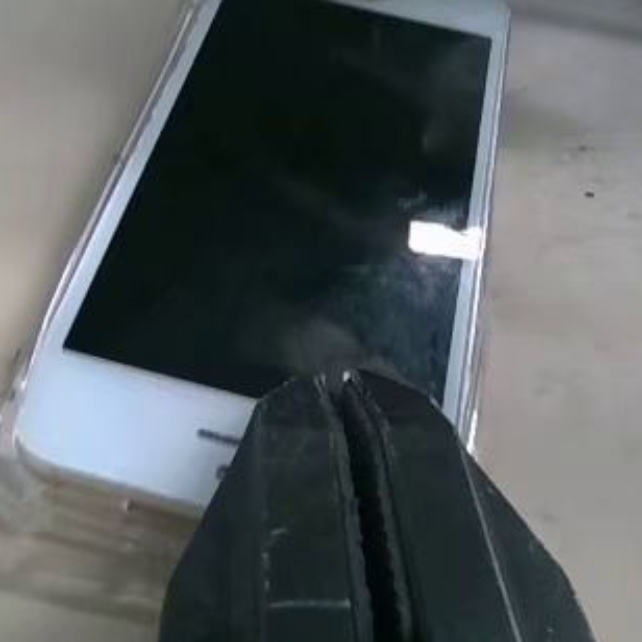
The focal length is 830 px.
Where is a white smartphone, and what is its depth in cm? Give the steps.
Position in the image: (290, 224)
Edge pixels: (103, 200), (481, 278)
Span in pixels = sqrt((481 - 103)^2 + (278 - 200)^2) = 386 px
Real span: about 5.9 cm
Distance = focal length * real span / span in pixels = 830 * 5.9 / 386 = 12.7 cm
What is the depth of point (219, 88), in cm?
14.4
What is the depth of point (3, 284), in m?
0.123
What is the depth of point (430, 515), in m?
0.067
